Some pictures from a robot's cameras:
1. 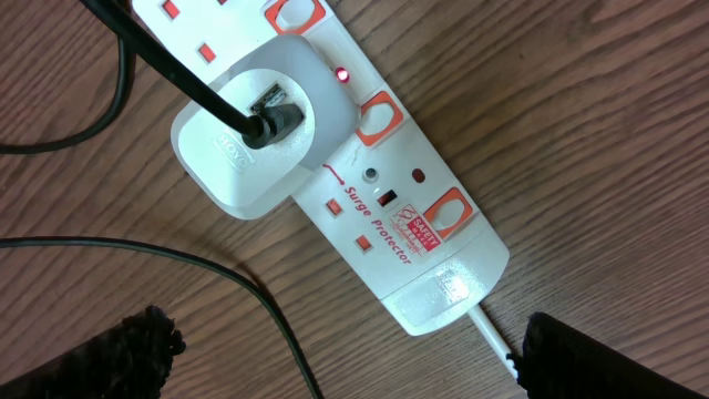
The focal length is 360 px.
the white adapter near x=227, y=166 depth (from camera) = 13 cm.
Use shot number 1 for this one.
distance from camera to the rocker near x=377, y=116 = 15 cm.
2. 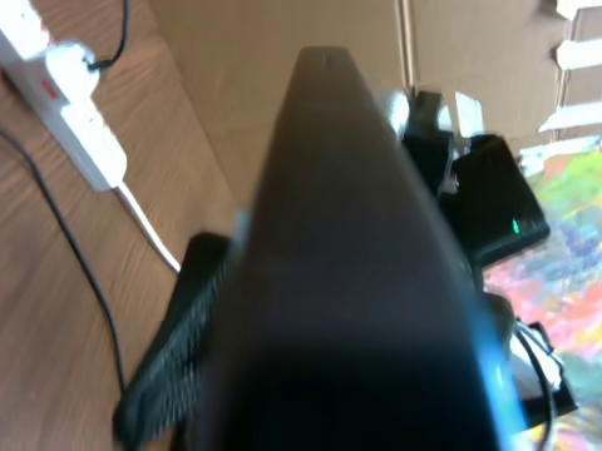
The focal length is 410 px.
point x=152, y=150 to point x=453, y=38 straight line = 57 cm.
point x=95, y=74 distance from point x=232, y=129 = 46 cm.
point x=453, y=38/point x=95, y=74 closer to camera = Point x=95, y=74.
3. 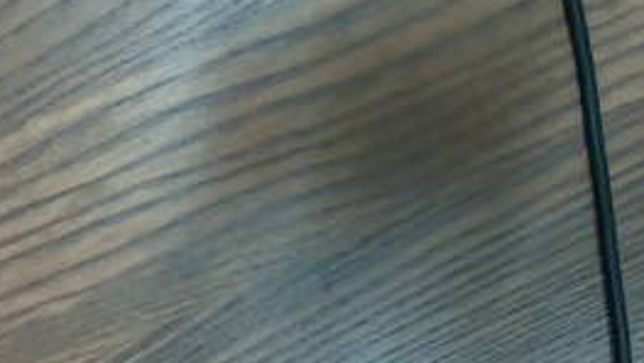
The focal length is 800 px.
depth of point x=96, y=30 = 22 cm.
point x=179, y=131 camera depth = 23 cm.
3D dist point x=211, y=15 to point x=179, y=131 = 3 cm.
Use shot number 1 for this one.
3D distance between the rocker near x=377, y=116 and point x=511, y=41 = 7 cm.
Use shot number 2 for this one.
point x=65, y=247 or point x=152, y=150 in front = Point x=65, y=247.
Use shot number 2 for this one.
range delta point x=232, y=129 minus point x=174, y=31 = 12 cm.
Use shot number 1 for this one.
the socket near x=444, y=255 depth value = 17 cm.
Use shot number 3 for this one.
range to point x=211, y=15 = 22 cm.
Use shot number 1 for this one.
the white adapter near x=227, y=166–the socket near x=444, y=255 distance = 10 cm.
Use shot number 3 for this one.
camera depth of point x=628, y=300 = 24 cm.
